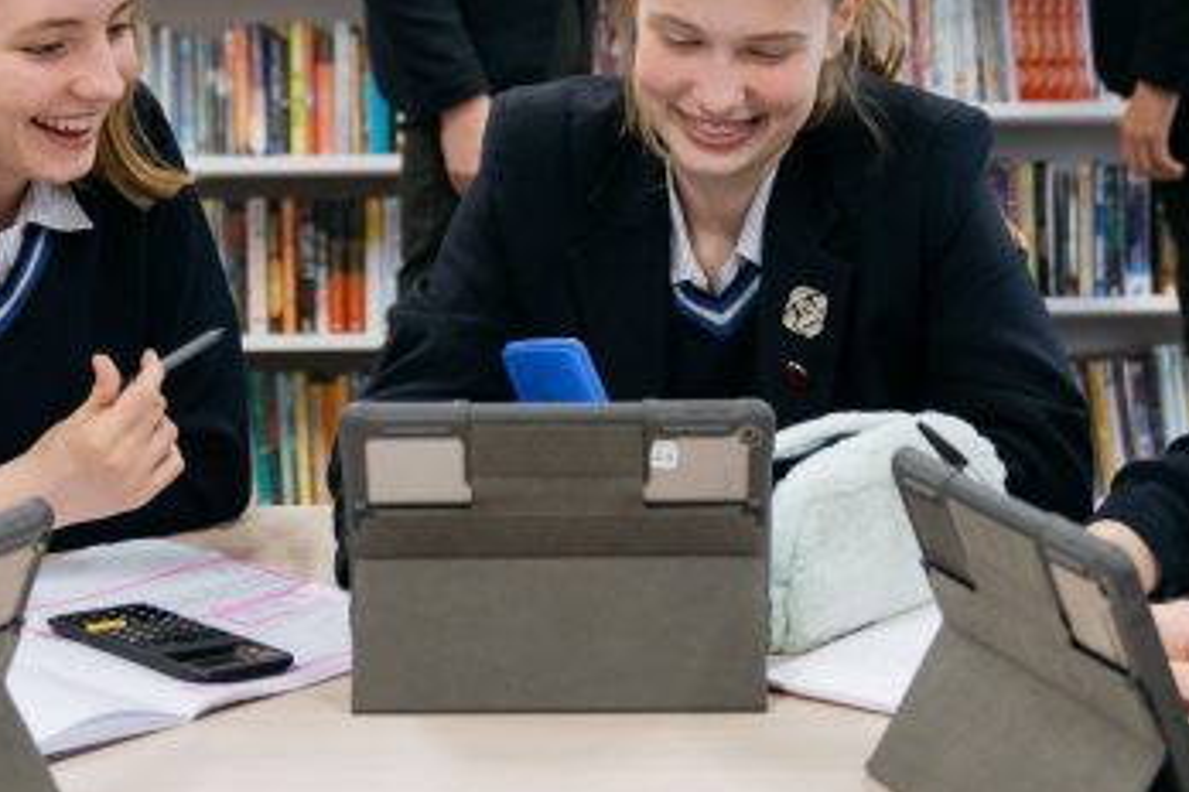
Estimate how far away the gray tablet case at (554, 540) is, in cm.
135.1
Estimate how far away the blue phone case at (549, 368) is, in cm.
151.8
